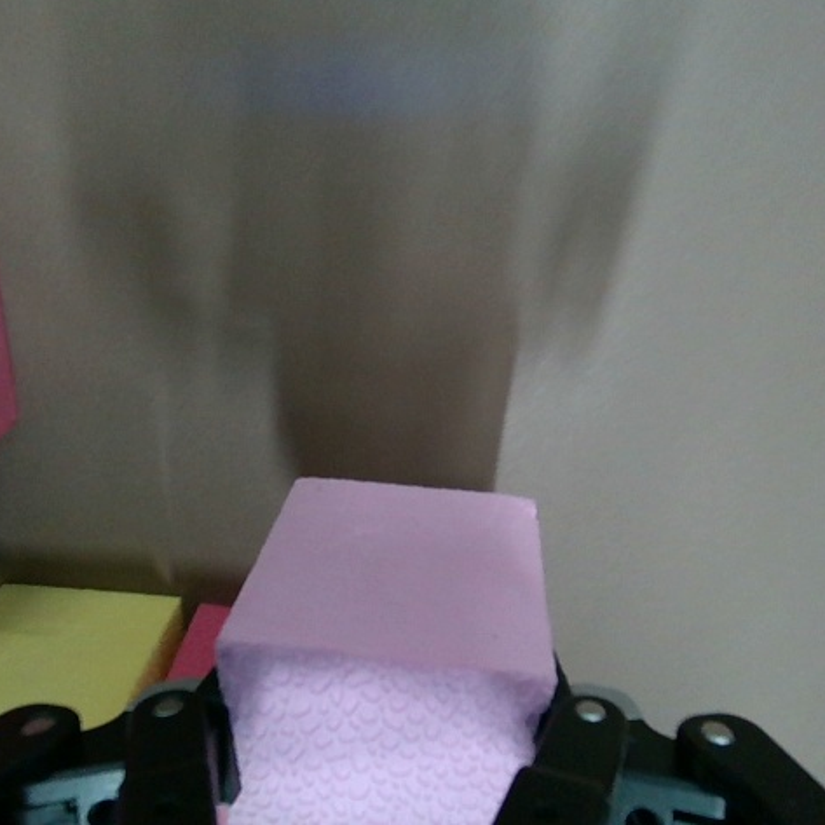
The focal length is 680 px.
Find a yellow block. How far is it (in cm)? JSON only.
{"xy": [79, 649], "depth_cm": 21.7}
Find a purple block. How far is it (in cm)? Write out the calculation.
Location: (386, 658)
Edge pixels: (218, 652), (552, 652)
Span in pixels = 552 − 218 = 334 px
True span ≈ 5.8 cm
Distance from the camera = focal length × true span / span in pixels = 680 × 5.8 / 334 = 11.8 cm
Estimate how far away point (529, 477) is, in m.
0.218
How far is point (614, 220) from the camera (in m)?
0.181
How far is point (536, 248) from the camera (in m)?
0.185
